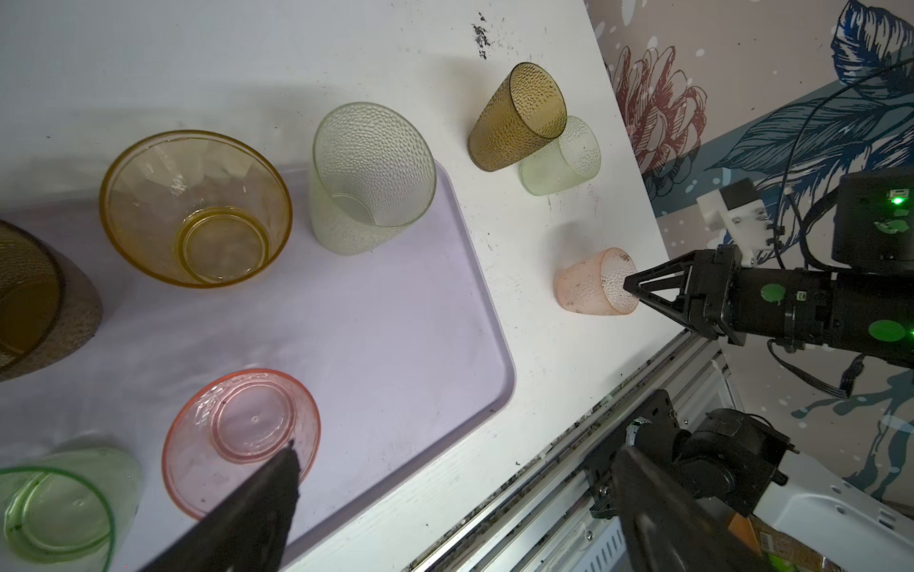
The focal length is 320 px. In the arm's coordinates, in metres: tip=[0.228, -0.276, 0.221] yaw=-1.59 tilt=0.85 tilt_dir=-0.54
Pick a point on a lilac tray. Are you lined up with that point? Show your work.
Lilac tray: pixel (379, 324)
Spot straight below the gripper: (329, 399)
Error right in the picture ≈ 0.039 m
Error up in the picture ≈ 0.060 m
Picture right, in the arm's axes = (cos(yaw), sin(yaw)) = (cos(-1.59), sin(-1.59)) = (-0.019, -1.000)
Picture up, in the arm's axes = (-sin(yaw), cos(yaw)) = (1.000, -0.019)
Move = error right × picture right + error up × picture up = 0.039 × (-0.019, -1.000) + 0.060 × (1.000, -0.019) = (0.059, -0.040) m
Goal = tip + move = (0.228, -0.276) + (0.059, -0.040) = (0.287, -0.316) m
Length of the move = √(0.059² + (-0.040)²) = 0.071 m
Lined up (within 0.02 m)? 0.071 ≥ 0.02, so no
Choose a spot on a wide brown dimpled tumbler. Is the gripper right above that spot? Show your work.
Wide brown dimpled tumbler: pixel (534, 102)
Spot straight below the gripper: (329, 399)
Error right in the picture ≈ 0.181 m
Error up in the picture ≈ 0.293 m
Picture right, in the arm's axes = (cos(yaw), sin(yaw)) = (cos(-1.59), sin(-1.59)) = (-0.019, -1.000)
Picture up, in the arm's axes = (-sin(yaw), cos(yaw)) = (1.000, -0.019)
Move = error right × picture right + error up × picture up = 0.181 × (-0.019, -1.000) + 0.293 × (1.000, -0.019) = (0.290, -0.187) m
Goal = tip + move = (0.228, -0.276) + (0.290, -0.187) = (0.518, -0.463) m
Length of the move = √(0.290² + (-0.187)²) = 0.345 m
Lined up (within 0.02 m)? 0.345 ≥ 0.02, so no
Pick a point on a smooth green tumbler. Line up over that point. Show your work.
Smooth green tumbler: pixel (563, 165)
Spot straight below the gripper: (329, 399)
Error right in the picture ≈ 0.213 m
Error up in the picture ≈ 0.225 m
Picture right, in the arm's axes = (cos(yaw), sin(yaw)) = (cos(-1.59), sin(-1.59)) = (-0.019, -1.000)
Picture up, in the arm's axes = (-sin(yaw), cos(yaw)) = (1.000, -0.019)
Move = error right × picture right + error up × picture up = 0.213 × (-0.019, -1.000) + 0.225 × (1.000, -0.019) = (0.221, -0.217) m
Goal = tip + move = (0.228, -0.276) + (0.221, -0.217) = (0.449, -0.493) m
Length of the move = √(0.221² + (-0.217)²) = 0.310 m
Lined up already (within 0.02 m)? 0.310 ≥ 0.02, so no
